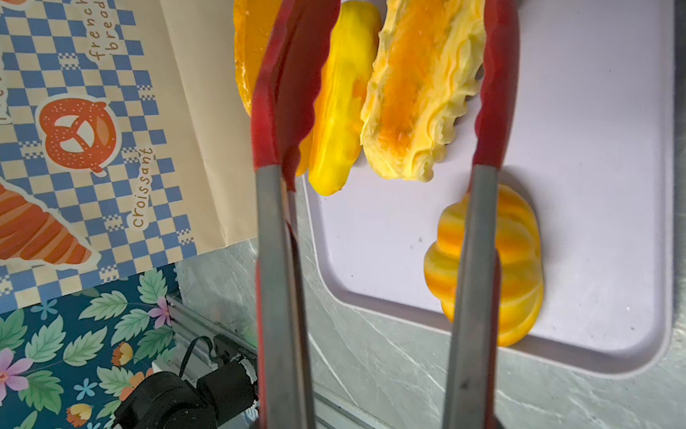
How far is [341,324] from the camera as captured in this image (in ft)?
1.244

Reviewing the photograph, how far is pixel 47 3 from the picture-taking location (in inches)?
11.78

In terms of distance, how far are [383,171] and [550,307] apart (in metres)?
0.125

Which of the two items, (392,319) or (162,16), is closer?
(392,319)

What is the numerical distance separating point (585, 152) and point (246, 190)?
28.2 centimetres

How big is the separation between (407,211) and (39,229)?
25.5cm

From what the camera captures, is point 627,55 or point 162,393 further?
point 162,393

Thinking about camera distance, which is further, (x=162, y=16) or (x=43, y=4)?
(x=162, y=16)

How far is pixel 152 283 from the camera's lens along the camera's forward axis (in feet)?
2.501

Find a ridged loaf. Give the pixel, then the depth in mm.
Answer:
[429,47], 196 mm

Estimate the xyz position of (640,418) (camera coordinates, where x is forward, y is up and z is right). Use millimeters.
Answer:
(196, -104, 161)

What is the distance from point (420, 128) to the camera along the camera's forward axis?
212 mm

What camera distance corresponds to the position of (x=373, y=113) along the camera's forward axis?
234 millimetres

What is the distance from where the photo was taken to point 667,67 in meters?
0.156

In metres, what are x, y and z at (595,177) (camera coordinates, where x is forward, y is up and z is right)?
(0.187, 0.018, 0.130)

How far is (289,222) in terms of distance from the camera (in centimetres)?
8.4

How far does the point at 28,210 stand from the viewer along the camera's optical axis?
280 mm

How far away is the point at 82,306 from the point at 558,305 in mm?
745
